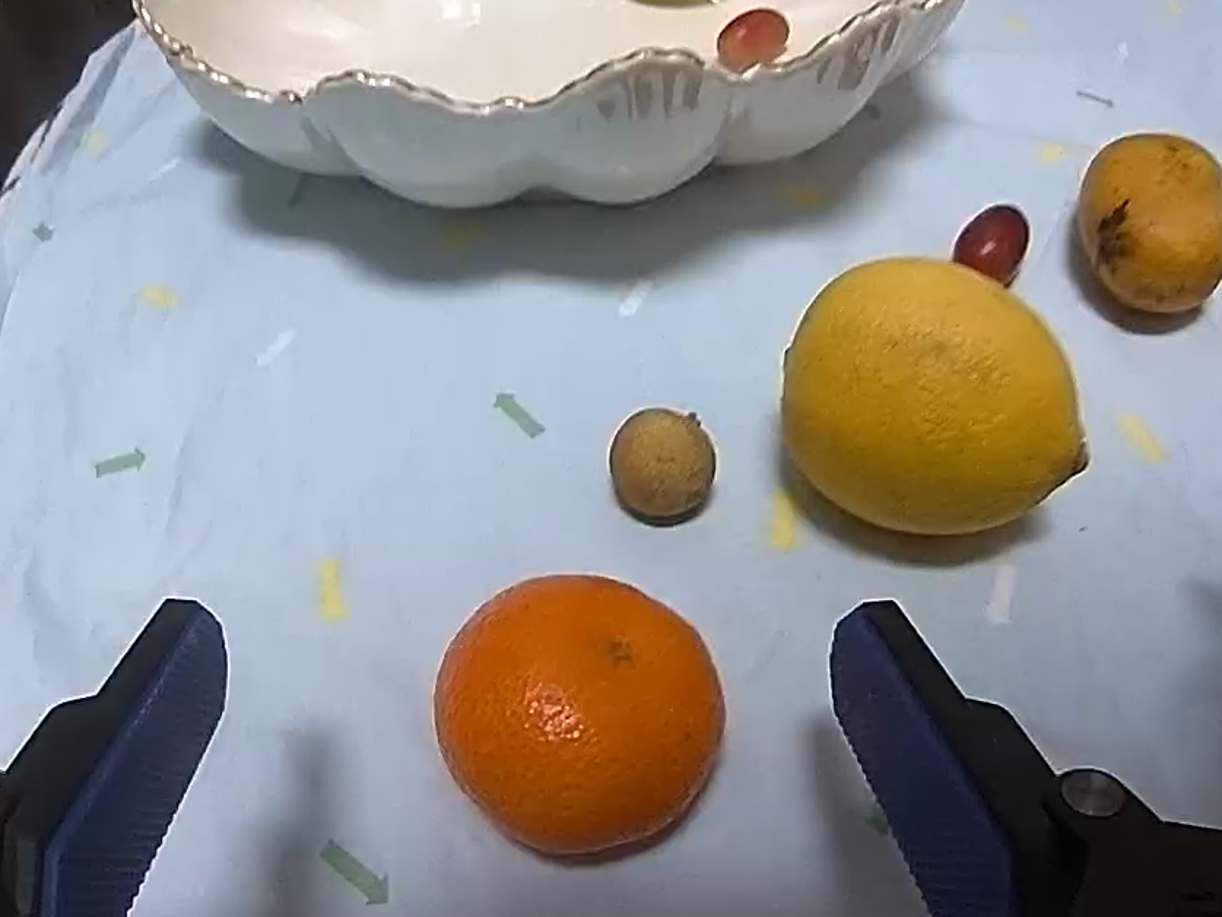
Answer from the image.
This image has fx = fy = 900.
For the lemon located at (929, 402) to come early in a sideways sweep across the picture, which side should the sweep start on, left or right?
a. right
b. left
a. right

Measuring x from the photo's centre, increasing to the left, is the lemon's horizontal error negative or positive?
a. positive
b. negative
b. negative

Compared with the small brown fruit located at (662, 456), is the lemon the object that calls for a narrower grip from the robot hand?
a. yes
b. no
b. no

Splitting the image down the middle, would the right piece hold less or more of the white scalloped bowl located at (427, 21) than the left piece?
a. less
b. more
a. less

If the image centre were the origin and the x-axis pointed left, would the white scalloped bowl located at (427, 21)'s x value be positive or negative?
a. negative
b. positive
b. positive

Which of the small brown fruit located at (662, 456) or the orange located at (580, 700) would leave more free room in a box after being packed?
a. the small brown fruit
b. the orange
a. the small brown fruit

